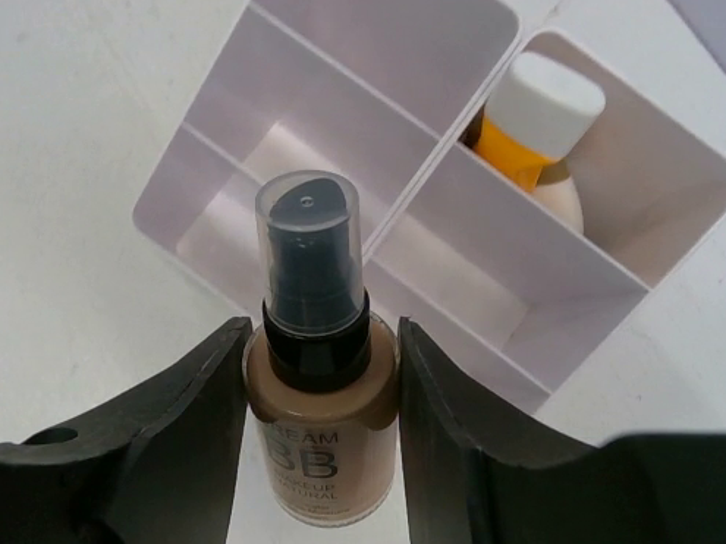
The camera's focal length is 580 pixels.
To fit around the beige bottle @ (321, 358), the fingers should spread 0.034 m.
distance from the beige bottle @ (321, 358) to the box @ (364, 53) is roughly 0.191 m
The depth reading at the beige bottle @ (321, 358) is 0.117 m.
